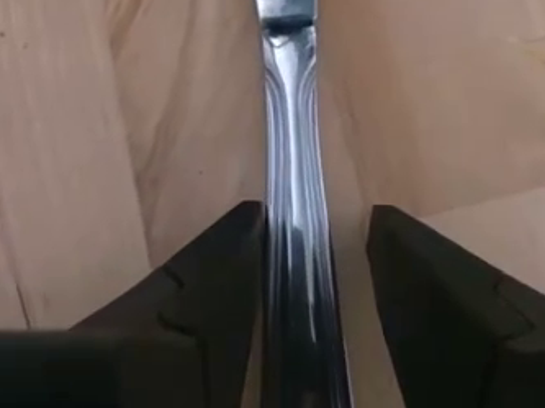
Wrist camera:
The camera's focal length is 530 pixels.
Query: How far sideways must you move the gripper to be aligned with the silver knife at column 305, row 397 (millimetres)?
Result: 5 mm to the left
